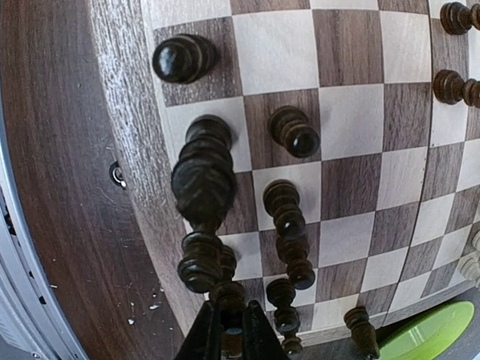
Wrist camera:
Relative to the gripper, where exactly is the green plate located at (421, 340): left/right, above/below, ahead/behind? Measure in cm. 22.5 centimetres to the right, 18.7 centimetres down, 5.4 centimetres forward
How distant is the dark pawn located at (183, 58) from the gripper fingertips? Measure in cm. 8.6 centimetres
